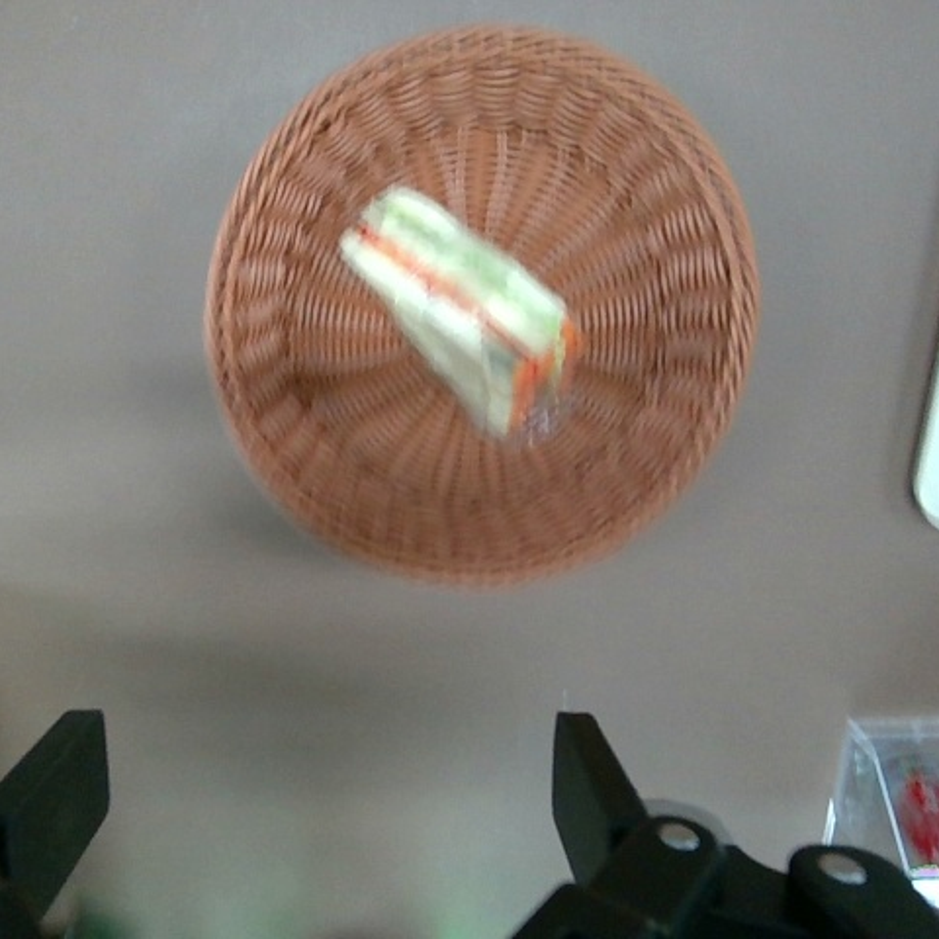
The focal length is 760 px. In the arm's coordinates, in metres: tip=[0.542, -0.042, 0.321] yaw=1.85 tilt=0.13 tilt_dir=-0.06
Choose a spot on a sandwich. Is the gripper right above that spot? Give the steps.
Sandwich: pixel (466, 337)
Where the gripper would land: (392, 416)
Gap right in the picture: about 0.039 m
Gap up in the picture: about 0.059 m
Picture right, in the arm's axes = (cos(yaw), sin(yaw)) = (cos(1.85), sin(1.85)) = (-0.276, 0.961)
Picture up, in the arm's axes = (-sin(yaw), cos(yaw)) = (-0.961, -0.276)
Move = gap right * picture right + gap up * picture up = 0.039 * (-0.276, 0.961) + 0.059 * (-0.961, -0.276) = (-0.067, 0.021) m
Target = tip + move = (0.542, -0.042) + (-0.067, 0.021) = (0.475, -0.021) m
Distance to move = sqrt((-0.067)^2 + 0.021^2) = 0.070 m
Lined up (within 0.02 m)? 0.070 >= 0.02, so no
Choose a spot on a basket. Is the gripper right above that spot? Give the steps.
Basket: pixel (329, 460)
Where the gripper would land: (392, 416)
Gap right in the picture: about -0.038 m
Gap up in the picture: about -0.025 m
Picture right, in the arm's axes = (cos(yaw), sin(yaw)) = (cos(1.85), sin(1.85)) = (-0.276, 0.961)
Picture up, in the arm's axes = (-sin(yaw), cos(yaw)) = (-0.961, -0.276)
Move = gap right * picture right + gap up * picture up = -0.038 * (-0.276, 0.961) + (-0.025) * (-0.961, -0.276) = (0.035, -0.030) m
Target = tip + move = (0.542, -0.042) + (0.035, -0.030) = (0.577, -0.072) m
Distance to move = sqrt(0.035^2 + (-0.030)^2) = 0.046 m
Lined up (within 0.02 m)? 0.046 >= 0.02, so no
